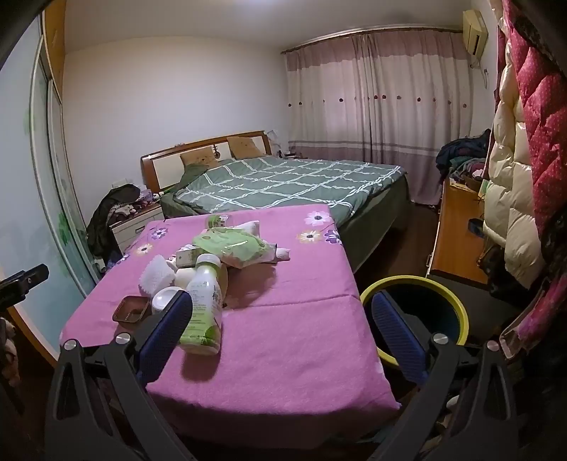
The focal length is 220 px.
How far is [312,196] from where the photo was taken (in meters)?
1.350

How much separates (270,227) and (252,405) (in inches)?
17.90

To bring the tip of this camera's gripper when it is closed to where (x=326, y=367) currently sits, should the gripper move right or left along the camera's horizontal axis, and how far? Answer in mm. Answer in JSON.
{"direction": "right", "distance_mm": 56}

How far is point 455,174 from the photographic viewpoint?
1.502 meters

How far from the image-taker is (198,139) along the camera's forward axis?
2.492 m

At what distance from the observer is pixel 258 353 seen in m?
0.259

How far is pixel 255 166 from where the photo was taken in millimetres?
2569

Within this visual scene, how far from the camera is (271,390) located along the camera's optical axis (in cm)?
20.8

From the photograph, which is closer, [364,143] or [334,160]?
[364,143]

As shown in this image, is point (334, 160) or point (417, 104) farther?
point (334, 160)

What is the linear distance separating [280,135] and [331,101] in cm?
105.0

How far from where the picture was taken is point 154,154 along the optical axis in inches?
81.82

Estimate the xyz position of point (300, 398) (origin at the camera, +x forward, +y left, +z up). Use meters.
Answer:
(0.195, -0.022, -0.189)

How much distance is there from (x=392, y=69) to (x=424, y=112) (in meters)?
0.738

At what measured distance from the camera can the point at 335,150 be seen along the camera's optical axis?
3165 mm

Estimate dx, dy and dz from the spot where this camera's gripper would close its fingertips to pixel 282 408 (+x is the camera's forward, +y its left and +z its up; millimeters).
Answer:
(55, 0, -160)

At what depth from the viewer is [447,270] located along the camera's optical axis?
1.890ft

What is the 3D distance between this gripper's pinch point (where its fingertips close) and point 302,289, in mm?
248

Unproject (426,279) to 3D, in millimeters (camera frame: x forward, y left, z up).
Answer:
(392, -319, -105)

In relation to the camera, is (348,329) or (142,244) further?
(142,244)

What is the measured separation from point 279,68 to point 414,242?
3479mm

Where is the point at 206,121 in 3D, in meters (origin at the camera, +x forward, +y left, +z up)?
(2.494, 0.977, 1.455)

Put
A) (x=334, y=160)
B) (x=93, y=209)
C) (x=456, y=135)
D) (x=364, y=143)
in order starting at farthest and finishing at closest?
(x=334, y=160), (x=364, y=143), (x=456, y=135), (x=93, y=209)

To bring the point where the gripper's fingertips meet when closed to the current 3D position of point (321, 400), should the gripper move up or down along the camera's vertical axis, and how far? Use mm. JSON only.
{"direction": "down", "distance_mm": 153}

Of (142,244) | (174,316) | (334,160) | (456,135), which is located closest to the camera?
(174,316)

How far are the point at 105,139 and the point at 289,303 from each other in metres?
2.582

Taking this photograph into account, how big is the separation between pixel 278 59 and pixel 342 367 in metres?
4.242
